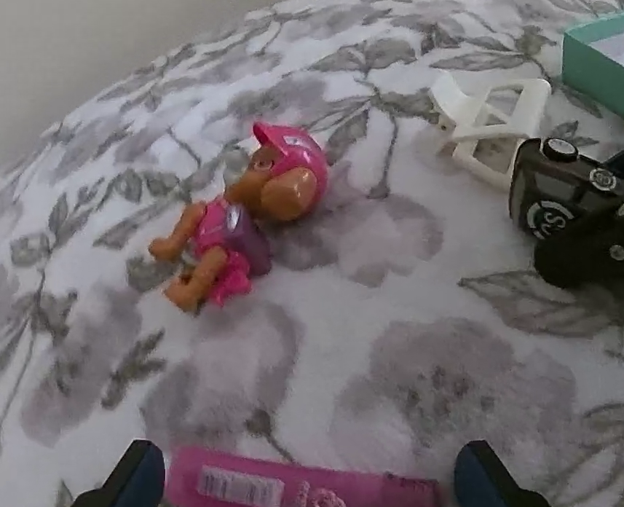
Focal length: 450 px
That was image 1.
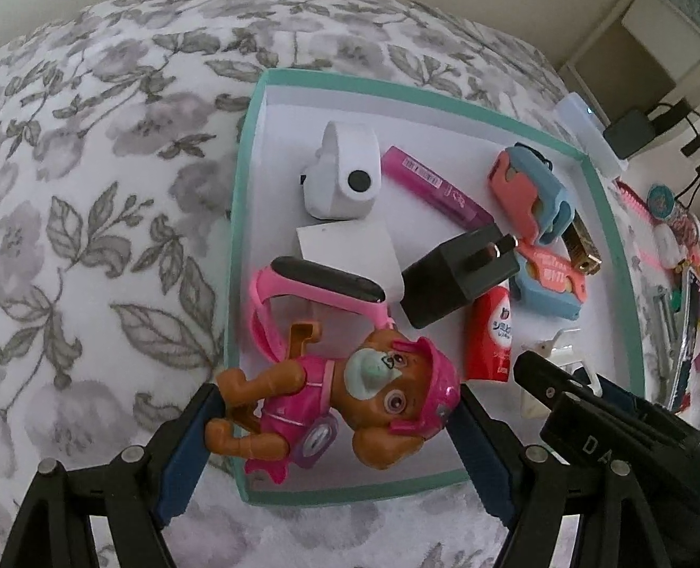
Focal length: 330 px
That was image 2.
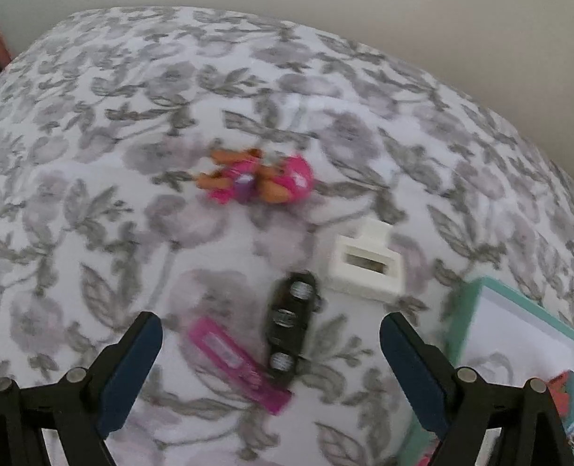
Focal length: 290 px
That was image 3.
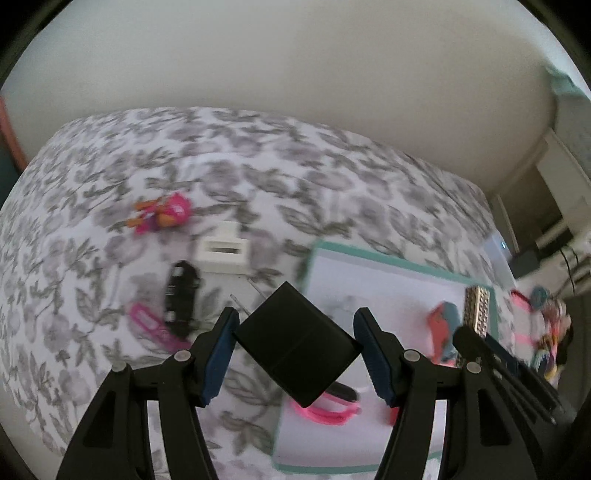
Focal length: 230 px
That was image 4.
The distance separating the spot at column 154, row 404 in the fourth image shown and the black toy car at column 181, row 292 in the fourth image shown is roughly 0.125 m.
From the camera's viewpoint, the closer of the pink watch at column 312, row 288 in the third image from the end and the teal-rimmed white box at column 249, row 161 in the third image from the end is the pink watch.
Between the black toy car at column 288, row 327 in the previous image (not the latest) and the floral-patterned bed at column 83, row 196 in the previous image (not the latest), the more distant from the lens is the floral-patterned bed.
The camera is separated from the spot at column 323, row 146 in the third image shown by 0.247 m.
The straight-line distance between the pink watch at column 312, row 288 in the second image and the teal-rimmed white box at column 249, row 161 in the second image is 0.083 m.
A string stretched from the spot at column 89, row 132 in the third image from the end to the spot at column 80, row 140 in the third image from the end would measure 0.009 m.
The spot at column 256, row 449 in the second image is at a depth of 0.086 m.
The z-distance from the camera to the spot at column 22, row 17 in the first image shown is 0.310 m.
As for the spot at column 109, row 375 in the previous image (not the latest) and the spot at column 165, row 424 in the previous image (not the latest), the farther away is the spot at column 165, row 424 in the previous image (not the latest).
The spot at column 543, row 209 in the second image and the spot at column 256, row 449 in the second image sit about 0.181 m from each other.
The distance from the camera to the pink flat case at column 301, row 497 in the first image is 0.104 m.
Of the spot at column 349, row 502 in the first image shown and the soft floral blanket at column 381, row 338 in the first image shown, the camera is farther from the soft floral blanket at column 381, row 338 in the first image shown.
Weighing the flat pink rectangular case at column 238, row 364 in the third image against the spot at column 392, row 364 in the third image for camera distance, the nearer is the spot at column 392, row 364 in the third image.
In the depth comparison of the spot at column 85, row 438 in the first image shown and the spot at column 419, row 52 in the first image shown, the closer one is the spot at column 85, row 438 in the first image shown.
